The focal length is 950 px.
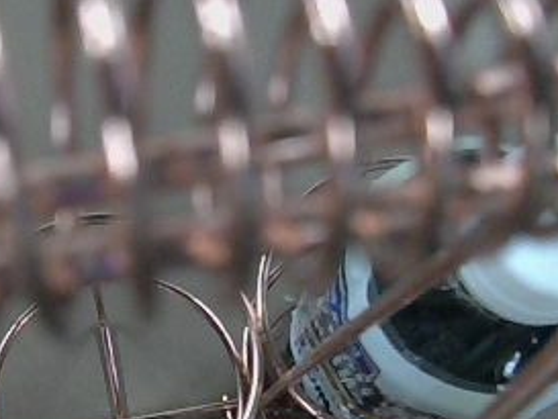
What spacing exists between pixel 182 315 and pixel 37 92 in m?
0.120

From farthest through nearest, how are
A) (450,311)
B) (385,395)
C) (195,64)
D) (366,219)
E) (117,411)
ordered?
(195,64) > (117,411) > (385,395) > (450,311) > (366,219)

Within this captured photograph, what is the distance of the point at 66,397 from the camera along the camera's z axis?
0.364 meters

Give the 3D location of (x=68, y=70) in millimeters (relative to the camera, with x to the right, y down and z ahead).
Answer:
(-93, -62, 422)

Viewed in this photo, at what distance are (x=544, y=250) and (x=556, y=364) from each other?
21mm

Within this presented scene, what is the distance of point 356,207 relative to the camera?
108 mm

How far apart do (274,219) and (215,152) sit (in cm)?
1.3

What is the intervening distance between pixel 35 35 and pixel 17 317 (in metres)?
0.132

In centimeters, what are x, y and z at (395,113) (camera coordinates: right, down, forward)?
(1.4, -1.1, 11.8)

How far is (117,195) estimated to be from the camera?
0.103 metres

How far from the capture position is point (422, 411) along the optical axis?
0.230 meters

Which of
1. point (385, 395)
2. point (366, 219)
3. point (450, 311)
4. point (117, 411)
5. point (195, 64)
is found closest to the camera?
point (366, 219)

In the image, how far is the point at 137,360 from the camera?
0.374 m

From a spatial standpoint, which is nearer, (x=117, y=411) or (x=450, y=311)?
(x=450, y=311)

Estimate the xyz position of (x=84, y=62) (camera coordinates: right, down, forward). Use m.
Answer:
(-0.087, -0.066, 0.427)

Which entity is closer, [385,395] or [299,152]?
[299,152]

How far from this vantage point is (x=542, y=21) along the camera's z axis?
0.123m

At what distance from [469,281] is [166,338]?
0.672ft

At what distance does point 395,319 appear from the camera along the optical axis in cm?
21.2

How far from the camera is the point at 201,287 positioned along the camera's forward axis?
389mm

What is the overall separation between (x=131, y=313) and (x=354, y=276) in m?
0.169

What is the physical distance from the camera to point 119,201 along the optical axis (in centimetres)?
10.4

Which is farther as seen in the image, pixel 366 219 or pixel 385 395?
pixel 385 395
